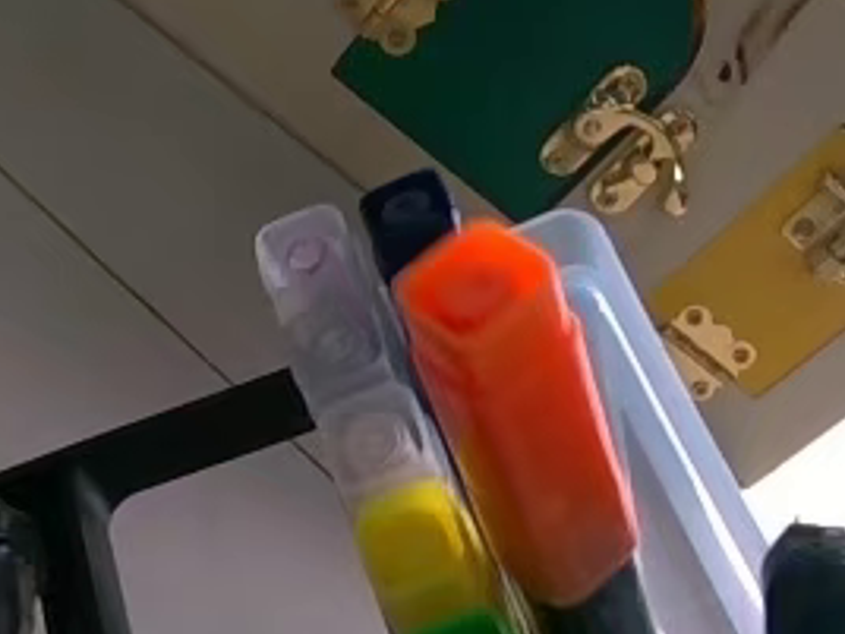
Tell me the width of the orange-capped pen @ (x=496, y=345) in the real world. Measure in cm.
1.2 cm
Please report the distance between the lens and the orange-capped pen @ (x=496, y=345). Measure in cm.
9.7 cm
